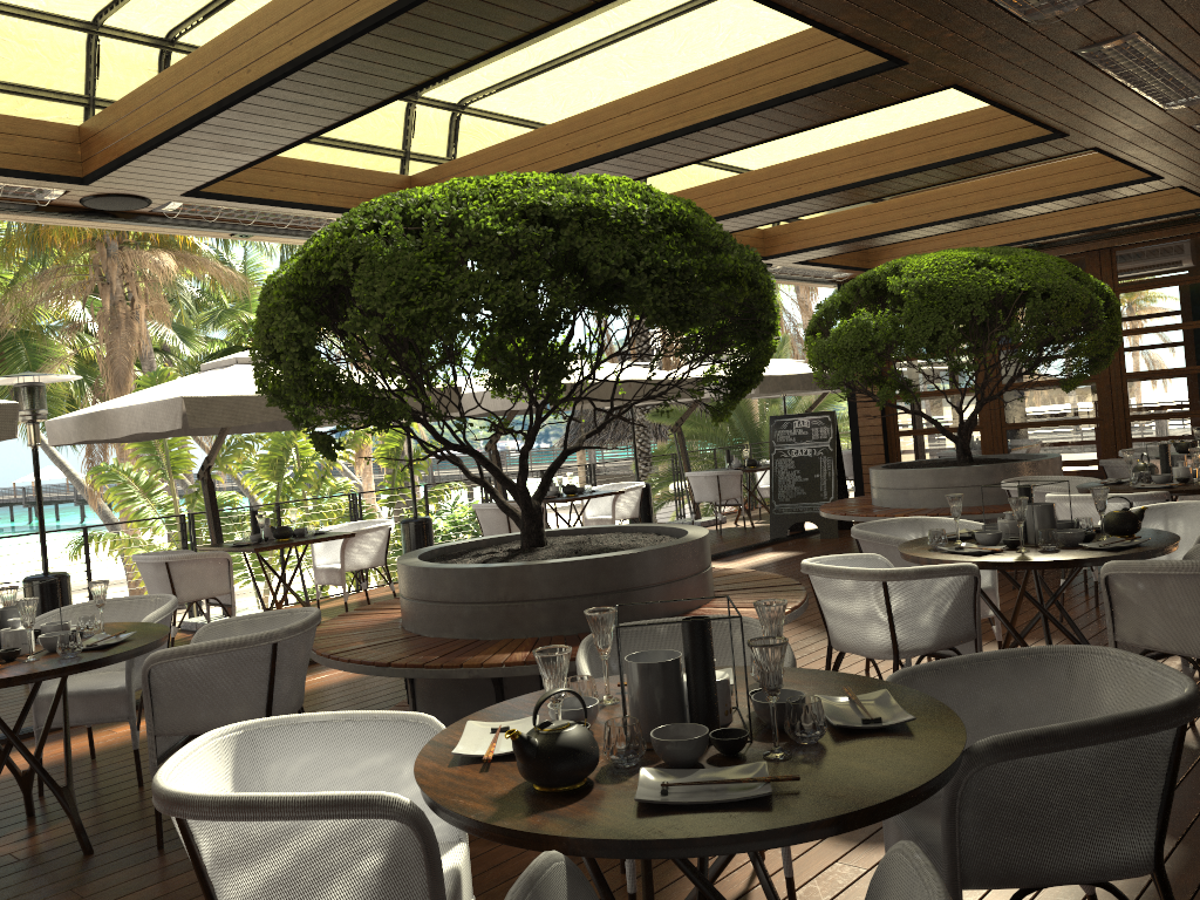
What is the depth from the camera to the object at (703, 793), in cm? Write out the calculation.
Opposite edges: (635, 793), (772, 786)
Physical size across the line of sight ~ 24.7 cm
Size in pixels = sqrt((772 - 635)**2 + (793 - 786)**2) = 137 px
Focal length ~ 1040 px
Depth = focal length * physical size / size in pixels = 1040 * 24.7 / 137 = 187.5 cm
